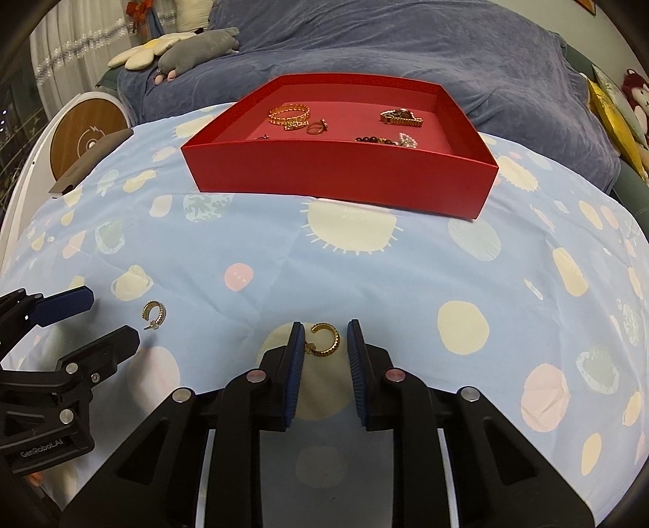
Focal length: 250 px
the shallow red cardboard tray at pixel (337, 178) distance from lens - 17 centimetres.
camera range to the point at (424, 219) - 17 centimetres.
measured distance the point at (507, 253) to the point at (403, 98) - 27 centimetres.
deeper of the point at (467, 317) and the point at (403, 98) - The point at (403, 98).
